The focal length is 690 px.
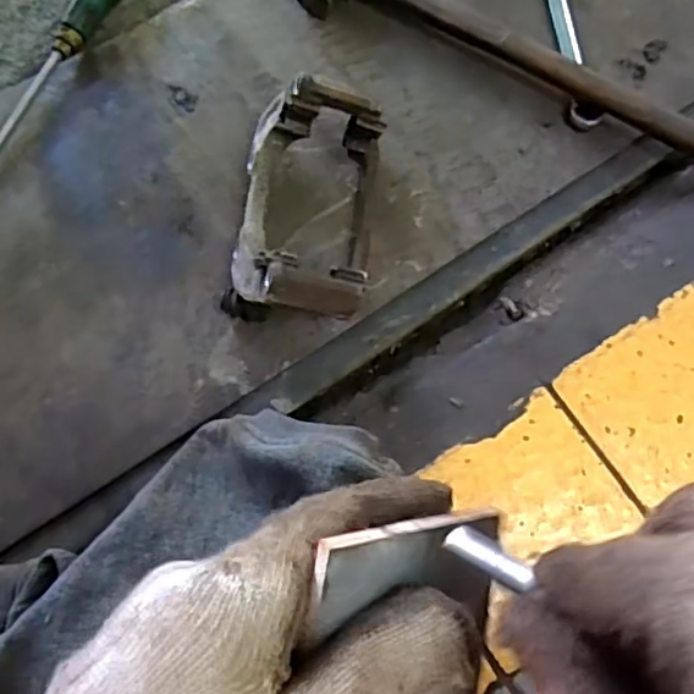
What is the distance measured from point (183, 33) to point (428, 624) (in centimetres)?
60.8

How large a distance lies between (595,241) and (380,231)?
19.1cm

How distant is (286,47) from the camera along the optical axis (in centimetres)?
64.1

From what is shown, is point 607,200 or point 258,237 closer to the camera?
point 258,237

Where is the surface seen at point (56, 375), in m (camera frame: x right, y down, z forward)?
(-0.231, 0.023, 0.547)

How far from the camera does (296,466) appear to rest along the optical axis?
0.438m

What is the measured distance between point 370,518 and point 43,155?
51.9cm

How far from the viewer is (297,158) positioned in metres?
0.609

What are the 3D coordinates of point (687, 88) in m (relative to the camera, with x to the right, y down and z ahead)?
(0.312, -0.237, 0.631)

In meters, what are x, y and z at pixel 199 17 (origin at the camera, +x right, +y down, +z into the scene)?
(-0.138, -0.309, 0.646)

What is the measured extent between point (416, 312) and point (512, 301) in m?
0.083

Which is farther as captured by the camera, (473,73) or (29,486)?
(473,73)

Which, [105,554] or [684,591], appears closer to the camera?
[684,591]

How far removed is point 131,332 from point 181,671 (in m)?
0.428

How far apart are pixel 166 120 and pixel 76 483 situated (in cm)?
32.3

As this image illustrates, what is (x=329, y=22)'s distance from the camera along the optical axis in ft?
2.122

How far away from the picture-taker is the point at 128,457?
536 mm

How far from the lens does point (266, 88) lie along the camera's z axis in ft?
2.063

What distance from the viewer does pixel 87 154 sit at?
0.601 meters

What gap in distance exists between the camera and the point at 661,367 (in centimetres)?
53.9

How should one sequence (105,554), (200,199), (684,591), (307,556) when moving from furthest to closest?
(200,199) → (105,554) → (307,556) → (684,591)

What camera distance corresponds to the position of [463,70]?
62.9cm

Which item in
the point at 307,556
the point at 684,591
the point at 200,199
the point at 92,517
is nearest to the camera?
the point at 684,591
